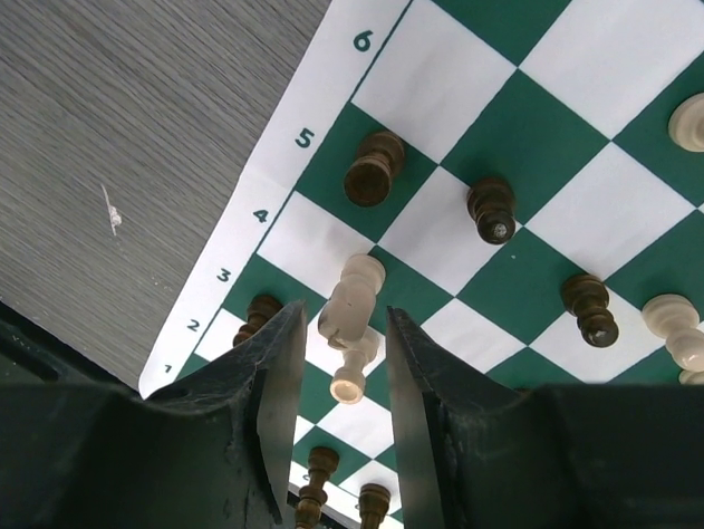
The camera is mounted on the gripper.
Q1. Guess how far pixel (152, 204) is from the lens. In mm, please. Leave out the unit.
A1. 180

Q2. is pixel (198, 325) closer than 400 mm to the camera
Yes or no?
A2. Yes

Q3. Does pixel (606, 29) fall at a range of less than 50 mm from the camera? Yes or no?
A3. No

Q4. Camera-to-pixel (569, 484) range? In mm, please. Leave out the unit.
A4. 34

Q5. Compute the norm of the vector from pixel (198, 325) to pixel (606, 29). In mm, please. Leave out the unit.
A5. 194

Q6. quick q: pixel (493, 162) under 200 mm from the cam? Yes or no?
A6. Yes

